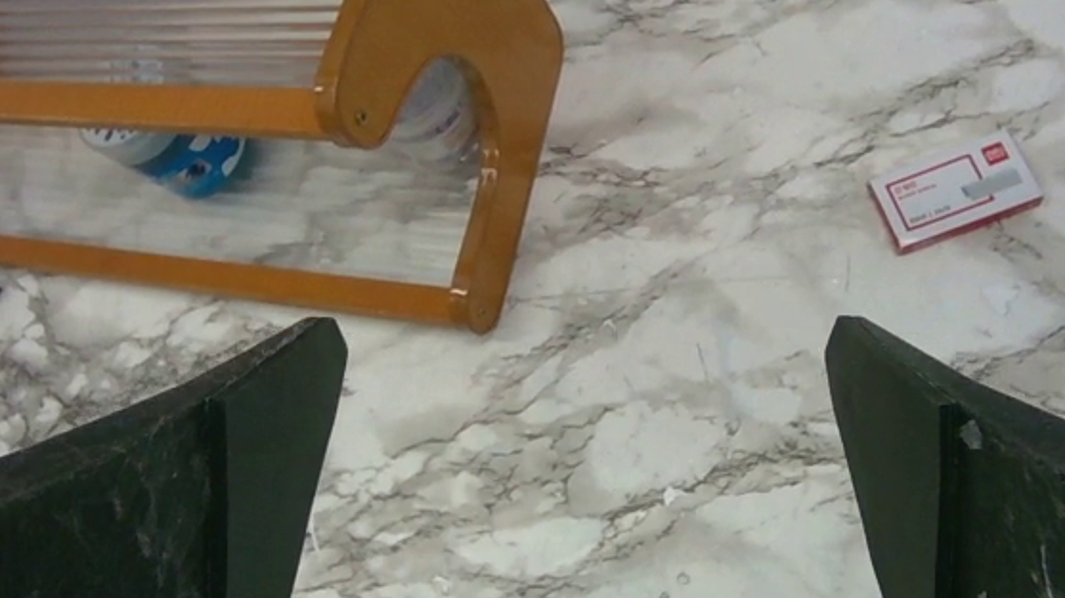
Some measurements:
**Question:** Before I do anything, I need to know how wide the small box seen at (968, 186) is. [m] Round it.
**Answer:** 0.04 metres

**Question:** At what distance from the camera does the small box seen at (968, 186) appear? [m] Round it.
**Answer:** 0.39 metres

**Question:** Roughly how long would you say the small box seen at (968, 186) is? [m] Round it.
**Answer:** 0.07 metres

